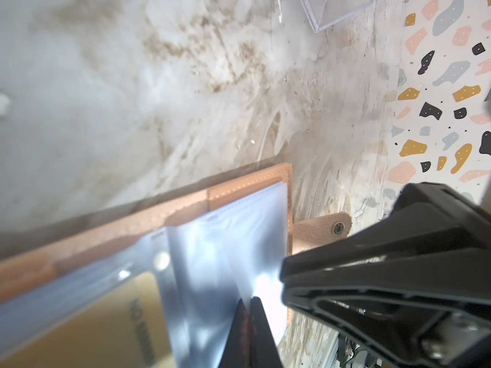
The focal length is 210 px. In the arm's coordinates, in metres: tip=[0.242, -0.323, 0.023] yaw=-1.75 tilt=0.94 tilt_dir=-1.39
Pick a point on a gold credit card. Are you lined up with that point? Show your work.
Gold credit card: pixel (116, 334)
Going straight down, the gripper lands at: (234, 299)
Offset right in the image ≈ -0.051 m
Offset up in the image ≈ 0.022 m, after correcting for the viewing angle (in raw pixels, the point is below the landing spot)
Image right, in the arm's axes = (cos(yaw), sin(yaw)) = (cos(-1.75), sin(-1.75)) = (-0.178, -0.984)
Image up, in the arm's axes = (-sin(yaw), cos(yaw)) = (0.984, -0.178)
Move = offset right × image right + offset up × image up = -0.051 × (-0.178, -0.984) + 0.022 × (0.984, -0.178) = (0.031, 0.046) m
Goal = tip + move = (0.242, -0.323) + (0.031, 0.046) = (0.273, -0.277) m
Distance to move = √(0.031² + 0.046²) = 0.055 m
Lined up (within 0.02 m)? 0.055 ≥ 0.02, so no
